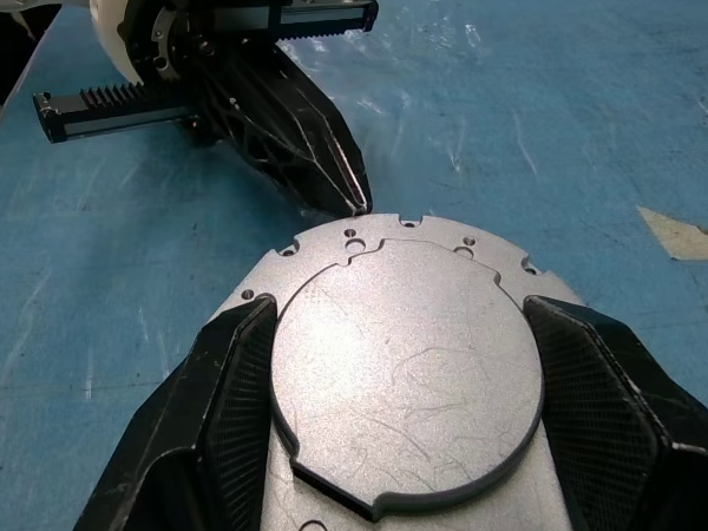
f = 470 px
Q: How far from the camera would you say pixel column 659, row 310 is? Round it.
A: ~0.16 metres
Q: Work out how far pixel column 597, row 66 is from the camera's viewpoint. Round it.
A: ~0.26 metres
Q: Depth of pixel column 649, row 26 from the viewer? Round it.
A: ~0.30 metres
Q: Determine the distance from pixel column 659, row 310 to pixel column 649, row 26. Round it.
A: ~0.23 metres
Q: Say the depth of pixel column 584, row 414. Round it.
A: ~0.08 metres
